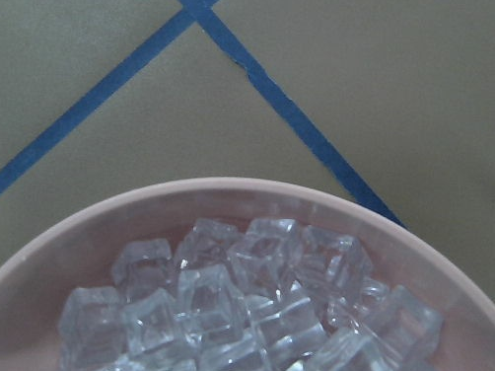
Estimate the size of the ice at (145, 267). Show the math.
True span ≈ 2.6 cm
Opposite edges: (113, 277), (171, 260)
Span in pixels = √((171 − 113)² + (277 − 260)²) = 60 px
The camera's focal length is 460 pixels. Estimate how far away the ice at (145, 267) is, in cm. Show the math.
Distance = focal length × true span ÷ span in pixels = 460 × 2.6 ÷ 60 = 19.9 cm
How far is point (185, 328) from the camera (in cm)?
17.4
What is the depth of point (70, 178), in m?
0.243
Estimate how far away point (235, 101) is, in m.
0.237
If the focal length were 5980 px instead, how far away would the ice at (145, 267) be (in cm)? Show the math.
Distance = focal length × true span ÷ span in pixels = 5980 × 2.6 ÷ 60 = 259.1 cm
